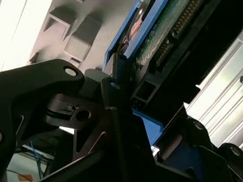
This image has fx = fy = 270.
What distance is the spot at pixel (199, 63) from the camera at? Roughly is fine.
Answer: 12 cm
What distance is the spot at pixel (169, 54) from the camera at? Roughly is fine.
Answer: 12 cm
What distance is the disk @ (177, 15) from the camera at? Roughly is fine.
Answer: 12 cm
